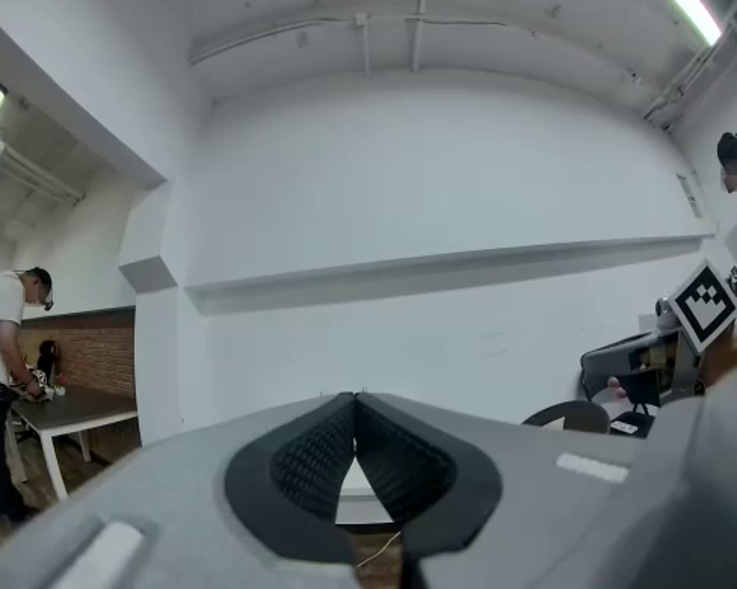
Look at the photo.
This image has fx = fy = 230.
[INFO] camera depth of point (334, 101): 51 in.
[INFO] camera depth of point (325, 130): 49 in.
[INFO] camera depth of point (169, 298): 40 in.
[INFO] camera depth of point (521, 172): 46 in.
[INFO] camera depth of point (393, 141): 48 in.
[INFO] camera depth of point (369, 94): 52 in.
